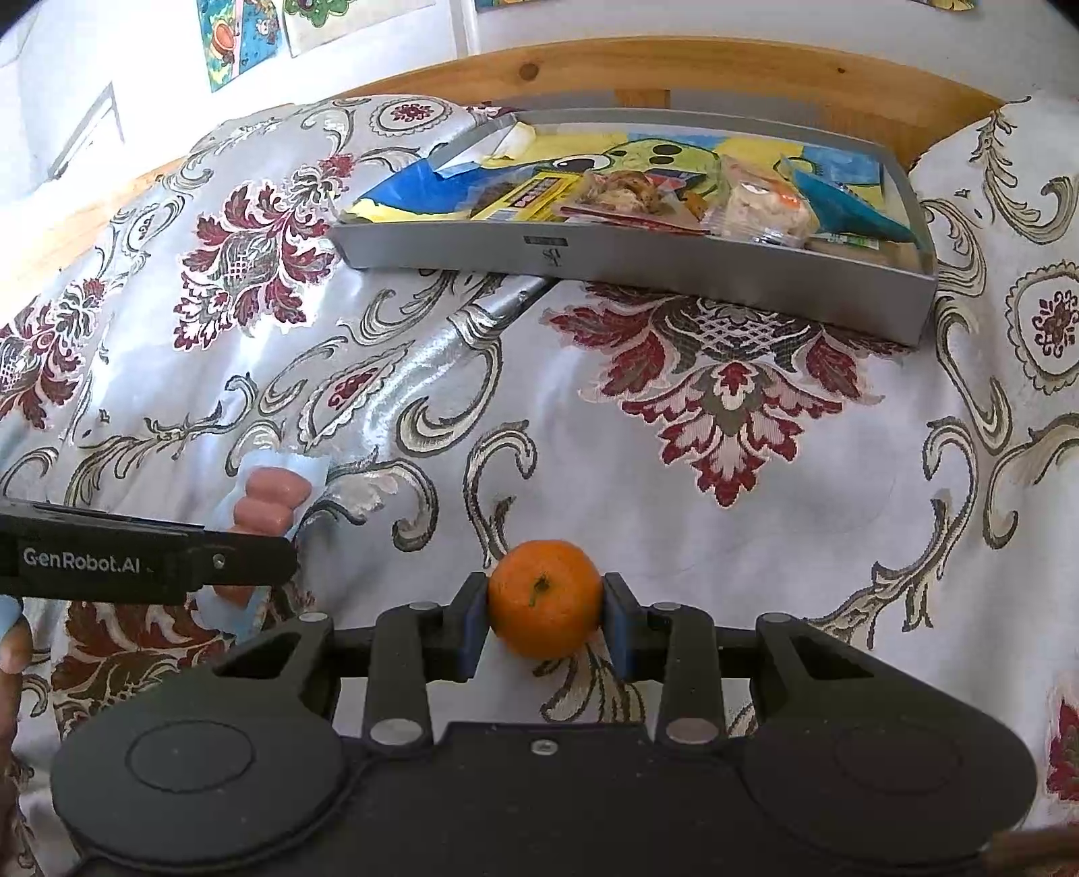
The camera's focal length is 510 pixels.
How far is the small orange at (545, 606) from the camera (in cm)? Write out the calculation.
Real size ≈ 3.2 cm
Edges: (545, 540), (545, 659)
Size in the image = 659 − 540 = 119 px
Depth = focal length × real size / size in the image = 510 × 3.2 / 119 = 13.7 cm
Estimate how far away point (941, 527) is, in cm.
14.3
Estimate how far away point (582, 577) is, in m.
0.131
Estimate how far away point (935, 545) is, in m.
0.142
